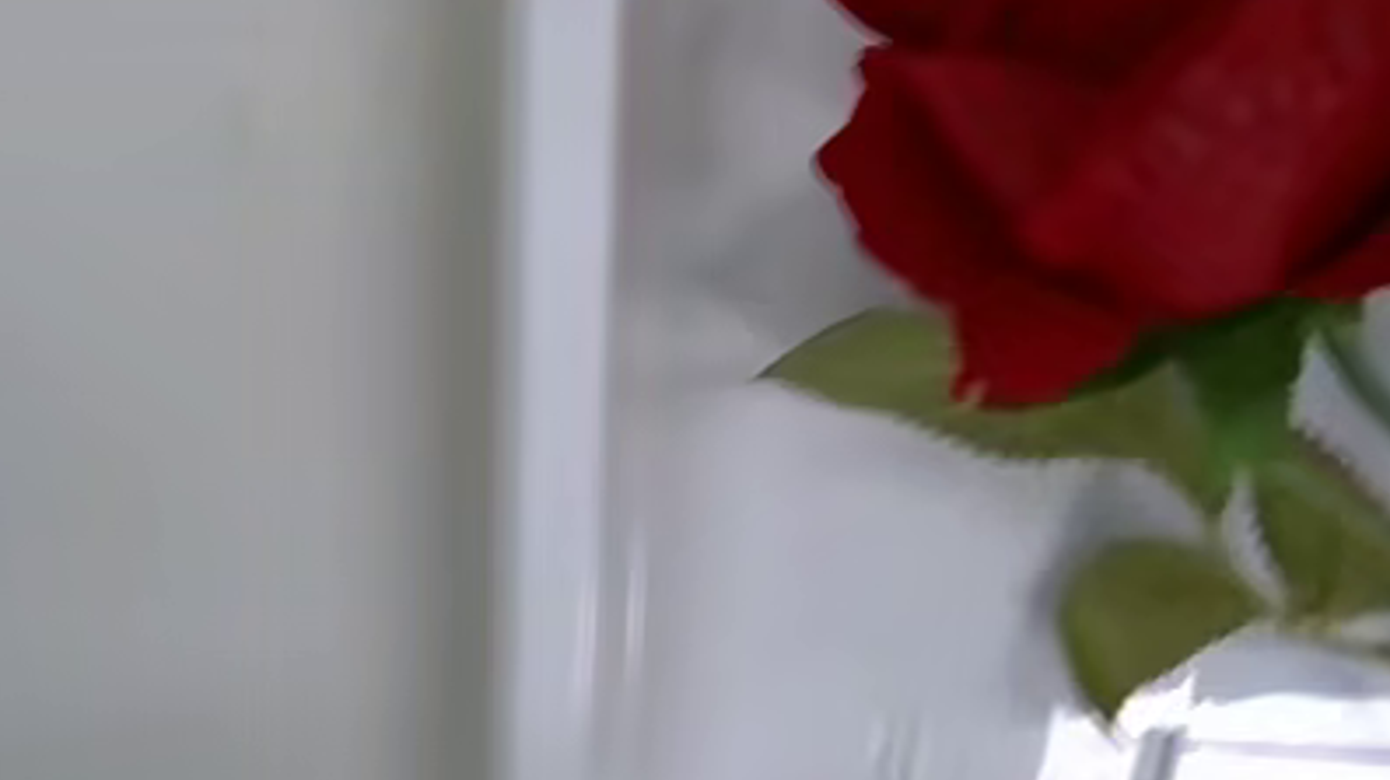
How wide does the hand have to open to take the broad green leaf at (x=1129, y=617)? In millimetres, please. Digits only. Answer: 32
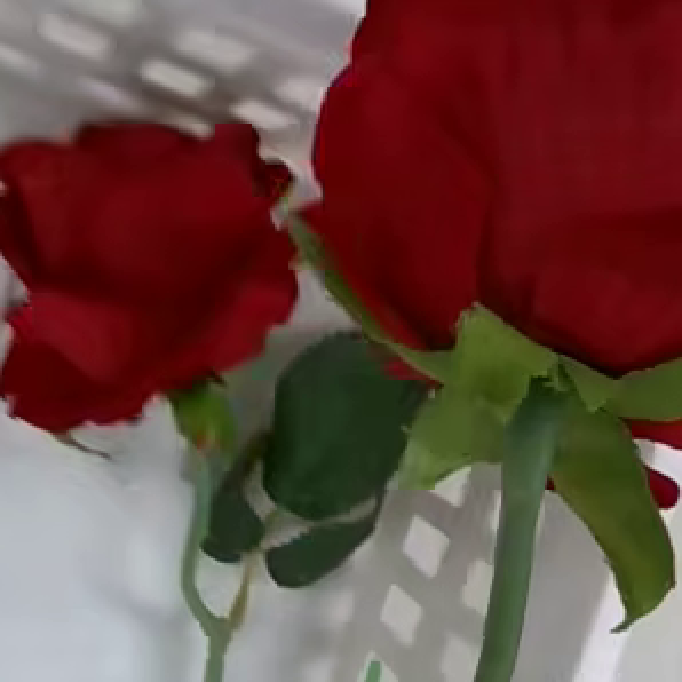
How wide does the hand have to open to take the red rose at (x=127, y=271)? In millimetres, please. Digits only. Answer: 61
